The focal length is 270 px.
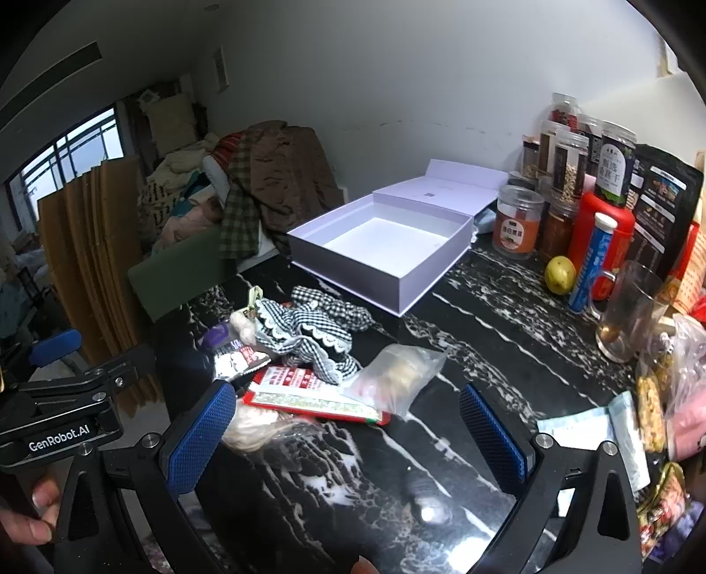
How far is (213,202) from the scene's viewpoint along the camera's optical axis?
3.293 ft

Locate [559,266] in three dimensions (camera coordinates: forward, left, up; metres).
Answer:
(0.300, -0.302, 0.050)

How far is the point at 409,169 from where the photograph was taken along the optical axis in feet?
2.481

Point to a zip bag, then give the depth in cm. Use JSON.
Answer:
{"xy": [396, 367], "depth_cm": 22.9}

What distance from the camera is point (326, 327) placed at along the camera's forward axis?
24.7 cm

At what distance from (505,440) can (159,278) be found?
1.204m

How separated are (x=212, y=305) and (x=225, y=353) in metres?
0.180

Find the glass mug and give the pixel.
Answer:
(626,309)

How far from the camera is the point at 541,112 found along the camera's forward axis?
1.193 feet

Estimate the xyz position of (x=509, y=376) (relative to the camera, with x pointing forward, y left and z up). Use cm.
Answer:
(24.5, -17.1, -7.9)

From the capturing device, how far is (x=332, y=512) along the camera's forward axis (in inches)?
6.65

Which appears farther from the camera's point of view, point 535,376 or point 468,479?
point 535,376

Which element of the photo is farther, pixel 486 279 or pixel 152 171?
pixel 152 171

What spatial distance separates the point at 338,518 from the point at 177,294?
3.714 feet

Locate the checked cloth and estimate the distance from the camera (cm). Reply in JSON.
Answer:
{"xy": [317, 326], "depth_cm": 24.6}

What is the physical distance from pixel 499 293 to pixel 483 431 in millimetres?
313

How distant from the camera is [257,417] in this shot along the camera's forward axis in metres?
0.221

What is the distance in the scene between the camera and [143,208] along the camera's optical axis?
62.21 inches

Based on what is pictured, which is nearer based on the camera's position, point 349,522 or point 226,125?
point 349,522

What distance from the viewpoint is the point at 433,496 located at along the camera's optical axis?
170 millimetres

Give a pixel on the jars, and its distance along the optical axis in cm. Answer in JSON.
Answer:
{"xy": [519, 223], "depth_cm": 36.2}

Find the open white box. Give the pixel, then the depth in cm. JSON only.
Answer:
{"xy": [424, 283], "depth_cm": 35.1}
